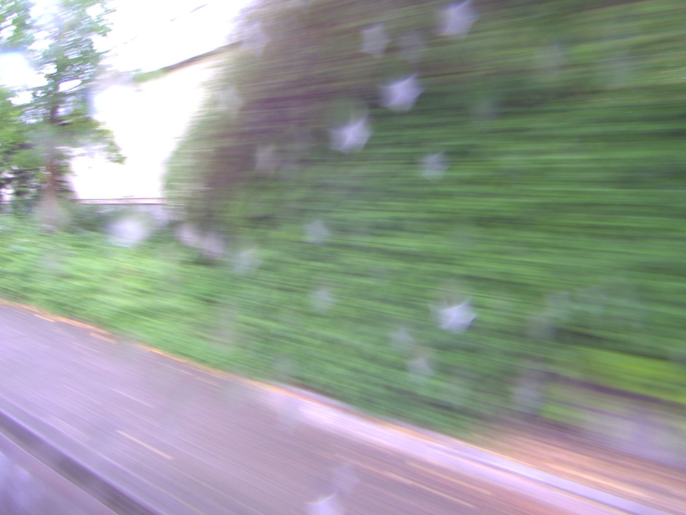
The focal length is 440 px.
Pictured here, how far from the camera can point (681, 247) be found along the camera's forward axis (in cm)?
282

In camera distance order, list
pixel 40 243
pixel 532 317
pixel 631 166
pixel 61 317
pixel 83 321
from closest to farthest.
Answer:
pixel 631 166 → pixel 532 317 → pixel 83 321 → pixel 61 317 → pixel 40 243

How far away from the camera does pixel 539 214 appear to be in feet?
10.4

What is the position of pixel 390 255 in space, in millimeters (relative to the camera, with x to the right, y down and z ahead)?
(414, -10, 3763)

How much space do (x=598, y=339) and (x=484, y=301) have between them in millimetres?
821

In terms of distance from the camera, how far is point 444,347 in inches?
139

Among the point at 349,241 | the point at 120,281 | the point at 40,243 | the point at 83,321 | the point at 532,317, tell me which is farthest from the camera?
the point at 40,243

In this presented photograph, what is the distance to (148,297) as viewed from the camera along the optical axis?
22.4 feet

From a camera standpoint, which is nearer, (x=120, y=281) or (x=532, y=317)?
(x=532, y=317)

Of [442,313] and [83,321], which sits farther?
[83,321]

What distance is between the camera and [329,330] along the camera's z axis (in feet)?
13.7

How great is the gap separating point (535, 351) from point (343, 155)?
230 cm

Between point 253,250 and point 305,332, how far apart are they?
152 cm

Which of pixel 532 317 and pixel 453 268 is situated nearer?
pixel 532 317

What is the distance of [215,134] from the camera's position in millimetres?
4211

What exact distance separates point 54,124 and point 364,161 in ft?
30.9

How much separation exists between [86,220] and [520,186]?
13.0 m

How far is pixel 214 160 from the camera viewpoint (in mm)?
4986

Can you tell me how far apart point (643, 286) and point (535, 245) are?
0.71 m

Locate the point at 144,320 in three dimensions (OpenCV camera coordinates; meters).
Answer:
(-2.63, 0.81, 5.78)

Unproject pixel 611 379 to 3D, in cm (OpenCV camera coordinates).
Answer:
(198, 87, 321)

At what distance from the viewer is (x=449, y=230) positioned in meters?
3.52

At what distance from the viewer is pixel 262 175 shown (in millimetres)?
5162
